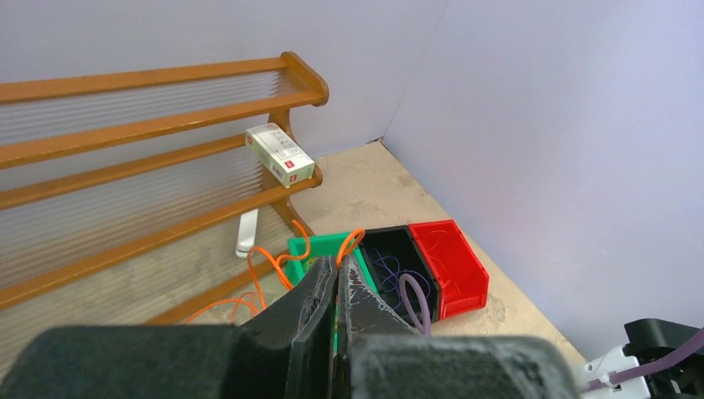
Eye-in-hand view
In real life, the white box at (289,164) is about 11.9 cm long.
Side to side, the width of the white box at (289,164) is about 6.3 cm.
